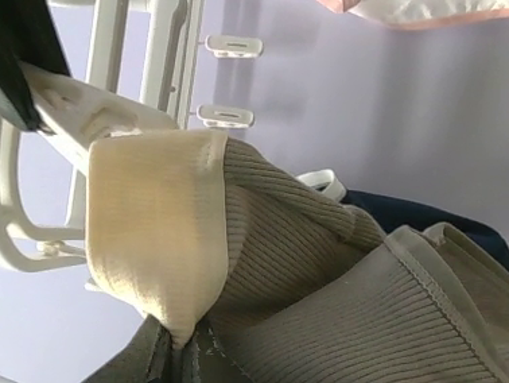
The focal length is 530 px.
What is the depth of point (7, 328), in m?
0.59
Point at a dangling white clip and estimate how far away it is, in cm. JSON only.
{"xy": [221, 45], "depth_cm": 54.3}
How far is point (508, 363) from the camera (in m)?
0.14
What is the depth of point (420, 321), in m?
0.14
